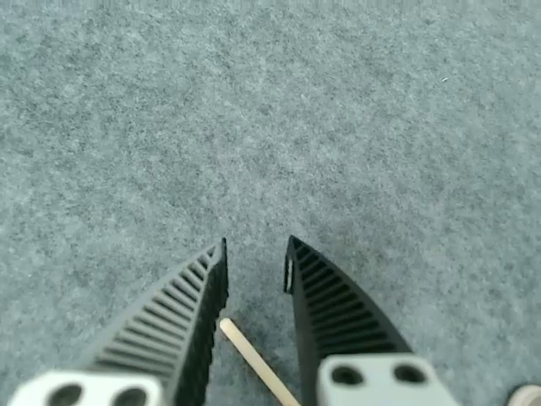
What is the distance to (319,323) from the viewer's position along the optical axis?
3.78 inches

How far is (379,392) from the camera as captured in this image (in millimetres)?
72

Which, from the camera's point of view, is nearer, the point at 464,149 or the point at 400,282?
the point at 400,282

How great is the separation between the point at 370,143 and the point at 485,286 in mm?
102

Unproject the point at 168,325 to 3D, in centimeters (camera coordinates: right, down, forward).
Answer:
(-2.4, 2.9, 9.1)

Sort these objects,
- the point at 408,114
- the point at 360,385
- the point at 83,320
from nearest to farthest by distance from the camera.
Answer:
the point at 360,385, the point at 83,320, the point at 408,114

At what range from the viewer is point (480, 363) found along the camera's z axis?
0.20 metres

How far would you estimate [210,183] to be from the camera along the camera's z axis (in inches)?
7.55

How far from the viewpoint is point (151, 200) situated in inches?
7.16

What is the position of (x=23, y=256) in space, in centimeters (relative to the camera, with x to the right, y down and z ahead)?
(-10.3, 2.2, 16.1)

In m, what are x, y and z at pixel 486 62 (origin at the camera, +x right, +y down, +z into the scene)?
(0.153, -0.100, 0.270)

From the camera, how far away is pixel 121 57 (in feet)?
0.66

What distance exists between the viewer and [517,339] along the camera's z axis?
0.677ft

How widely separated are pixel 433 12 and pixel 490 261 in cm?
17.8

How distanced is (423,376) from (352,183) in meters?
0.14

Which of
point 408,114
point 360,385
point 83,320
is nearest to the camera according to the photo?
point 360,385

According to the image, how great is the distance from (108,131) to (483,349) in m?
0.22

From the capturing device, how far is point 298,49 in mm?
233

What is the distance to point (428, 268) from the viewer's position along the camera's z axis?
20.7 centimetres

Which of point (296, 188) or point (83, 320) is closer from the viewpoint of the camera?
point (83, 320)

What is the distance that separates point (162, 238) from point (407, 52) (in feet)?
0.65

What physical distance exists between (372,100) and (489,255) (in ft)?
0.37
